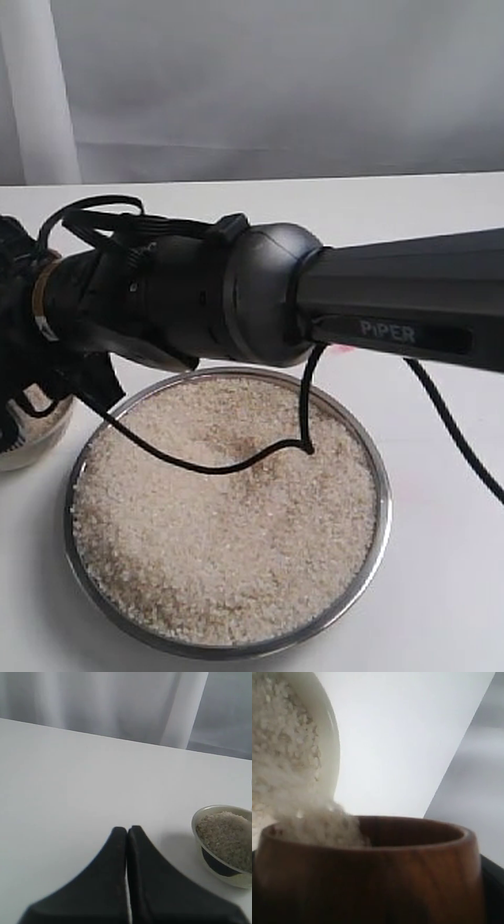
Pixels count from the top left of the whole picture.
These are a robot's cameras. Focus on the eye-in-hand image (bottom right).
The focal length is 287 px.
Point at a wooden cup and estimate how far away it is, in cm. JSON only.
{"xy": [367, 887], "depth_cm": 6.7}
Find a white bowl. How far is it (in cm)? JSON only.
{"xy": [327, 736], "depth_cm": 17.9}
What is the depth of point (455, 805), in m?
0.615
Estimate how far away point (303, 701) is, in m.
0.159
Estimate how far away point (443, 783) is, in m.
0.647
